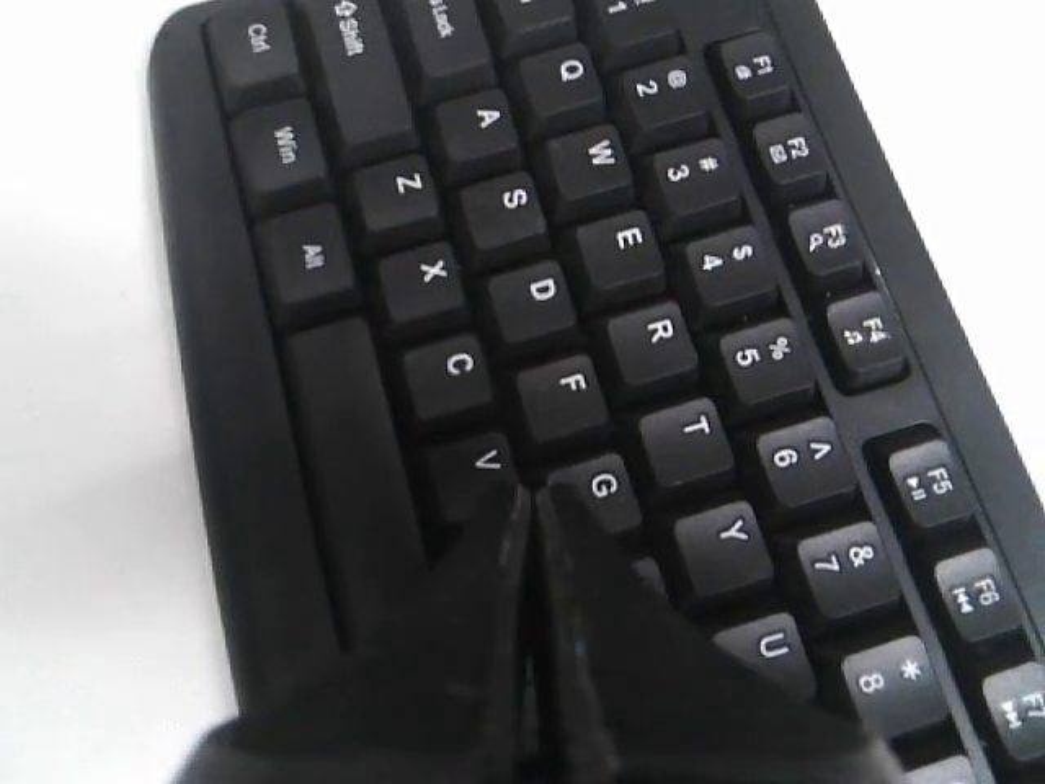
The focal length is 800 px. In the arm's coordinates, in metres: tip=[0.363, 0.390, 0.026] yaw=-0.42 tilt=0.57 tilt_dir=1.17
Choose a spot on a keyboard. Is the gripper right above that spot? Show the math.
Keyboard: at (590, 244)
Going straight down, the gripper lands at: (529, 578)
Offset right in the picture ≈ 0.011 m
Offset up in the picture ≈ 0.062 m
Picture right, in the arm's axes = (cos(yaw), sin(yaw)) = (cos(-0.42), sin(-0.42)) = (0.913, -0.408)
Picture up, in the arm's axes = (-sin(yaw), cos(yaw)) = (0.408, 0.913)
Move = offset right × picture right + offset up × picture up = 0.011 × (0.913, -0.408) + 0.062 × (0.408, 0.913) = (0.035, 0.052) m
Target = tip + move = (0.363, 0.390) + (0.035, 0.052) = (0.398, 0.442) m
Length of the move = √(0.035² + 0.052²) = 0.063 m
Lined up (within 0.02 m)? 0.063 ≥ 0.02, so no
